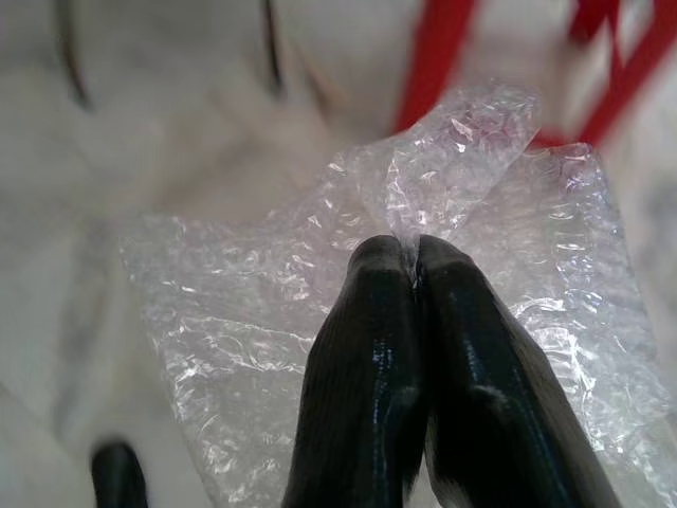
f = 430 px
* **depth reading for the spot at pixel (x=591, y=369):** 11 centimetres.
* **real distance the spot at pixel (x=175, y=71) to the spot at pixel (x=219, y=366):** 93 centimetres.
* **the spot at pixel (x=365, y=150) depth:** 12 centimetres.
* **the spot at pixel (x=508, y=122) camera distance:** 11 centimetres.
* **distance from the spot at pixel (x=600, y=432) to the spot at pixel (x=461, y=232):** 6 centimetres.
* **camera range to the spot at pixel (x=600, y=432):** 10 centimetres.
